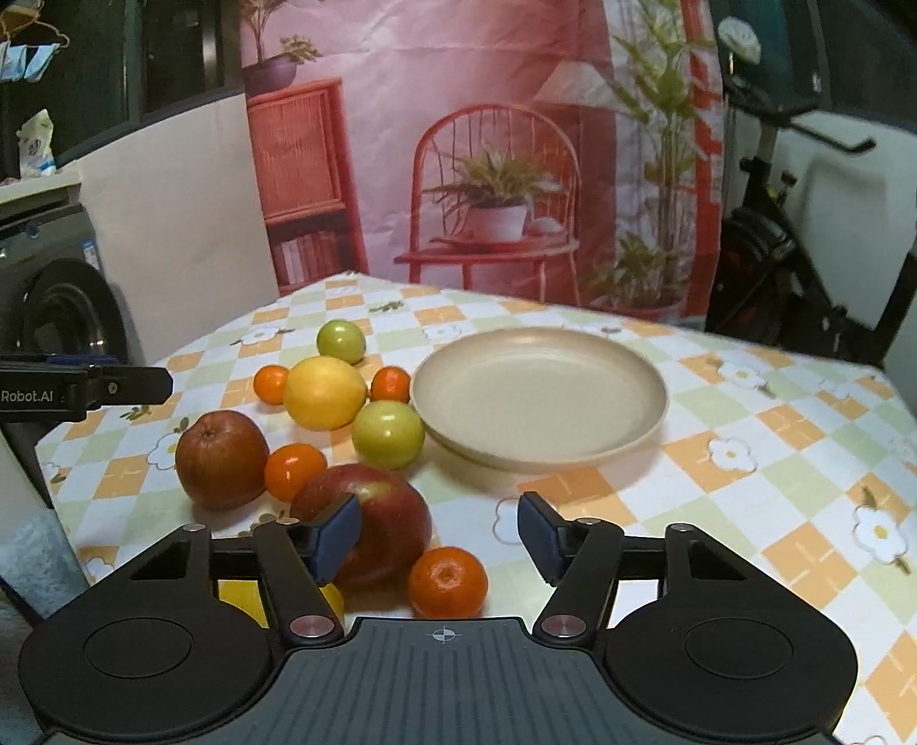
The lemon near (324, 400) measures 6.3 cm across.
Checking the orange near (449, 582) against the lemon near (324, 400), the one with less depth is the orange.
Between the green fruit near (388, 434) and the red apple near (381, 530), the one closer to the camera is the red apple.
